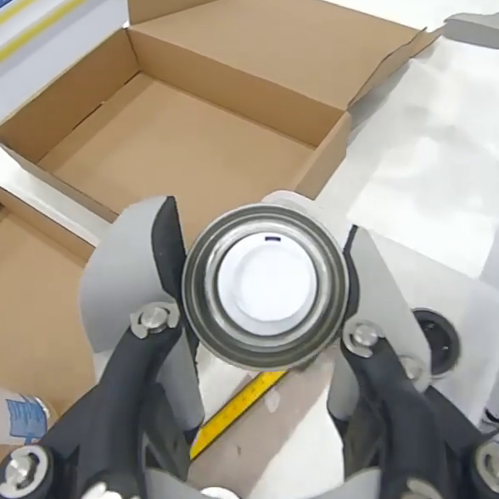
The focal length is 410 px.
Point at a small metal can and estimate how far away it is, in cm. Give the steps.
Pixel: (266, 274)
Edge pixels: (182, 287), (348, 287)
Size in pixels = 348 - 182 = 166 px
True size: about 4.6 cm
Distance from the camera = focal length * true size / size in pixels = 410 * 4.6 / 166 = 11.4 cm
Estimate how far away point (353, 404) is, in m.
0.09
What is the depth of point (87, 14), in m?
2.13
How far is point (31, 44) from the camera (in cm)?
202.1
